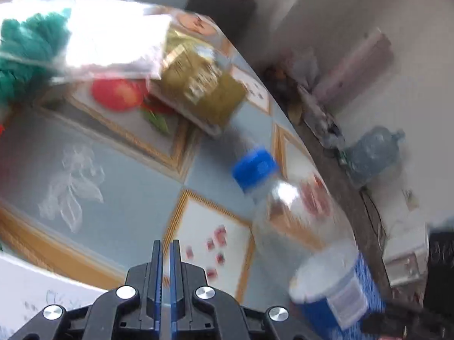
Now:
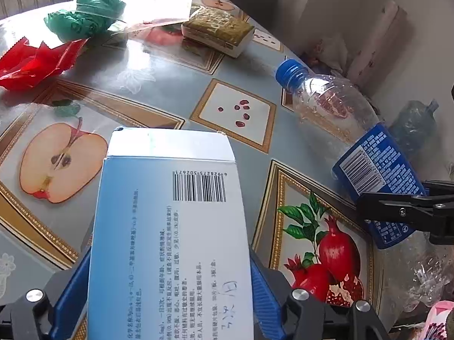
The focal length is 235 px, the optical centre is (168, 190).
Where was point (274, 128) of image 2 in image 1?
[251, 268]
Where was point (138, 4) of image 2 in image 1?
[94, 19]
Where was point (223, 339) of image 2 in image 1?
out of view
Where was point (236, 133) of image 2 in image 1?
hidden
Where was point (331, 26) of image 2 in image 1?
[306, 41]
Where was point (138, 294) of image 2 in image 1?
out of view
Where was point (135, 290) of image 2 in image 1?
out of view
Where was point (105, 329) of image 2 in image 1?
out of view
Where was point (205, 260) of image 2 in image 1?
out of view
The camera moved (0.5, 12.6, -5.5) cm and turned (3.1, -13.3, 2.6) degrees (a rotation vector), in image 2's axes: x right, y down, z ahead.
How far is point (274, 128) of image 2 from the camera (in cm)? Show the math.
In image 1: (251, 268)
Lens distortion: too large to triangulate
Estimated depth: about 20.3 cm
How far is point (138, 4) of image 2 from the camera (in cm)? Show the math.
In image 1: (94, 19)
Lens distortion: too large to triangulate
Estimated depth: about 32.9 cm
